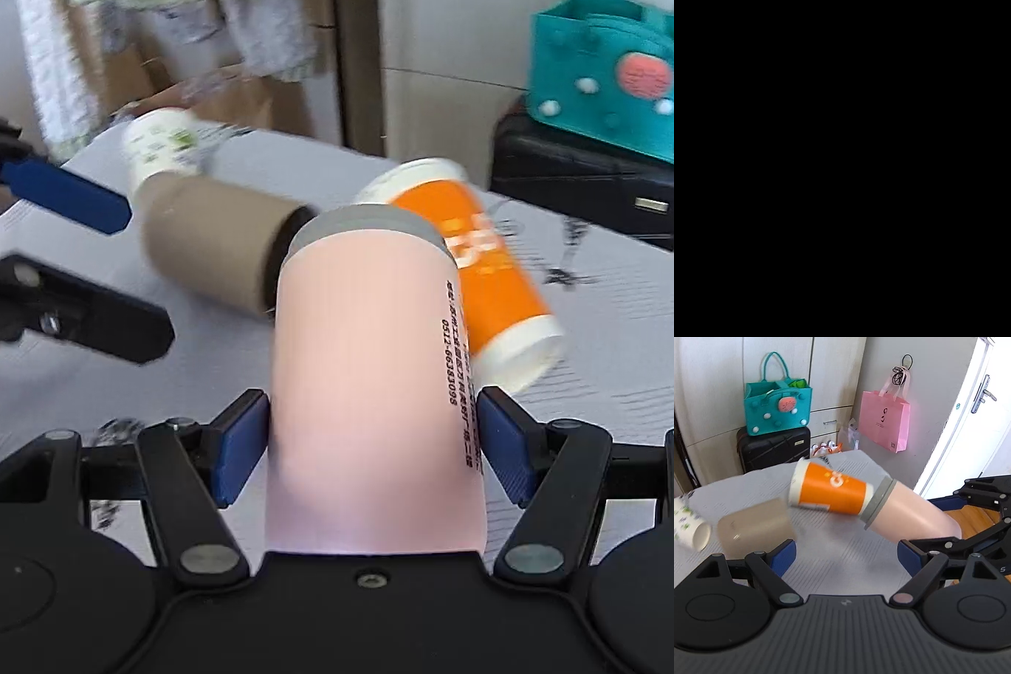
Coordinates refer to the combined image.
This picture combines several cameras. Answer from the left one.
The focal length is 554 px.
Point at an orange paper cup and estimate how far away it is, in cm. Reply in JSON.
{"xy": [482, 271], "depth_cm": 29.1}
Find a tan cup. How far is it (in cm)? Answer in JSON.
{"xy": [216, 245], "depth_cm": 31.6}
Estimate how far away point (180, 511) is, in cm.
6.6
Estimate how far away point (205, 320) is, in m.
0.356
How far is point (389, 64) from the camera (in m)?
1.063
